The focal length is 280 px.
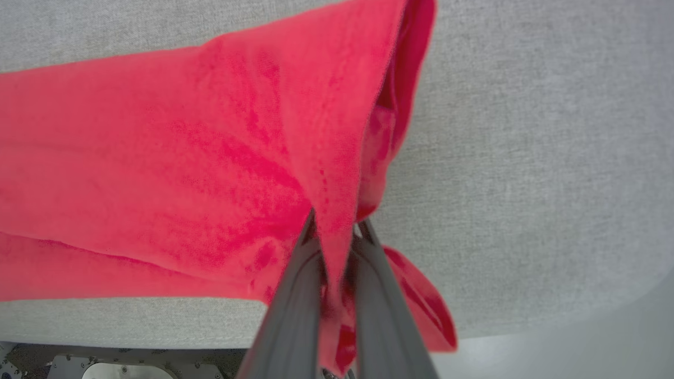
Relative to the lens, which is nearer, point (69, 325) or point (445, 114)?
point (445, 114)

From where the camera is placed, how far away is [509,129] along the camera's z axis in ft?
0.474

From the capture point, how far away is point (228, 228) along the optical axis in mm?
142

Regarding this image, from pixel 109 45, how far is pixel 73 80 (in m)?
0.027

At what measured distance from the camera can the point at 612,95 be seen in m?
0.141

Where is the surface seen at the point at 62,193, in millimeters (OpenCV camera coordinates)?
(-152, 2, 144)

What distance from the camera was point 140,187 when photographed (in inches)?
5.59

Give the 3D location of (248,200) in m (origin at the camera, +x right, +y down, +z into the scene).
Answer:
(-0.045, 0.005, 0.139)

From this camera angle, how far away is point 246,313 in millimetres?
161

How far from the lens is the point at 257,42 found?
12.3 cm

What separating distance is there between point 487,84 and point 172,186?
0.567 feet

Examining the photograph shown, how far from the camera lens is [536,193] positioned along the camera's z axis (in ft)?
0.484

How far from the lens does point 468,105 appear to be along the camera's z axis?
143 mm

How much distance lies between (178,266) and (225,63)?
0.354 ft

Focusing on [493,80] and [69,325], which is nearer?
[493,80]

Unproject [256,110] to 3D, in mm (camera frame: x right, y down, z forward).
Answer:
(-38, -37, 127)

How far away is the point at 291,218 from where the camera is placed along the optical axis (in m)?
0.137

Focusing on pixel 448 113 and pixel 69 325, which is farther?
pixel 69 325

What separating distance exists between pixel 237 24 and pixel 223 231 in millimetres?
110

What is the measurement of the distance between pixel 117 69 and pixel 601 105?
0.838 ft

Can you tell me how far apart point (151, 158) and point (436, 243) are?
6.21 inches
